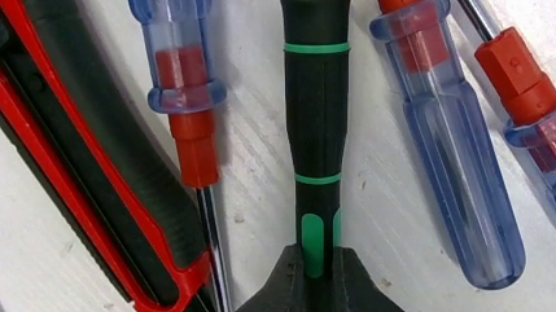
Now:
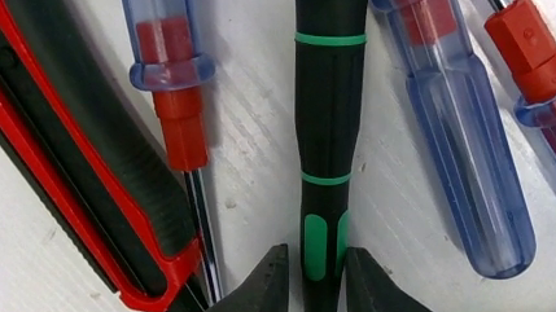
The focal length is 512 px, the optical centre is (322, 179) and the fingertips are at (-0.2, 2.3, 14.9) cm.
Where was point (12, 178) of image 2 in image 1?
[35, 193]
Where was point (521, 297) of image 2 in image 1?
[514, 308]
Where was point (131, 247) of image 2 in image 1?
[145, 259]
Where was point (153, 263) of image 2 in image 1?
[166, 274]
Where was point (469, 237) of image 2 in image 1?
[463, 250]
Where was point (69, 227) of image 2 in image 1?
[87, 239]
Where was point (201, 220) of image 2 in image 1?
[211, 234]
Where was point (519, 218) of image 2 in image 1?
[509, 232]
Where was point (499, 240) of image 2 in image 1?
[490, 252]
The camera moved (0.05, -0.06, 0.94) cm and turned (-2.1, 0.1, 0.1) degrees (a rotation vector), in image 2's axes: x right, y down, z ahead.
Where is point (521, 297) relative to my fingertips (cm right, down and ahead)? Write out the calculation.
In image 1: (514, 308)
Lens distortion: small
With the camera's turn undone = (514, 308) rotated by (2.1, -0.1, -0.1) degrees = (512, 288)
Shift in x = 512 - 521 = -9 px, too small to triangulate
Depth by eye ~ 14.9 cm
Right of the camera = (x - centre x) * depth / focal length = (521 - 322) * 14.9 / 512 = 5.8 cm
Down from the camera = (y - centre y) * depth / focal length = (297 - 179) * 14.9 / 512 = 3.4 cm
From the fingertips = (right, down, depth) - fingertips = (5.8, 3.4, 14.9) - (-0.2, 2.3, 14.9) = (6.0, 1.1, 0.0) cm
Between the fingers? no
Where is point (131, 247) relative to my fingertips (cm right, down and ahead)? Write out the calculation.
In image 1: (145, 259)
Lens distortion: small
With the camera's turn undone = (145, 259) rotated by (2.1, -0.1, -0.1) degrees = (145, 240)
Shift in x = 145 - 131 = 14 px
Pixels from centre = 145 - 322 = -177 px
Depth = (focal length * move right - pixels from centre * move ahead) / shift = (512 * 0.05 - (-177) * 0.94) / 14 = (25.6 - (-166.38)) / 14 = 191.98 / 14 = 13.7 cm
Right of the camera = (x - centre x) * depth / focal length = (131 - 322) * 13.7 / 512 = -5.1 cm
Down from the camera = (y - centre y) * depth / focal length = (247 - 179) * 13.7 / 512 = 1.8 cm
From the fingertips = (right, down, depth) - fingertips = (-5.1, 1.8, 13.7) - (-0.2, 2.3, 14.9) = (-4.9, -0.5, -1.2) cm
Between the fingers? maybe
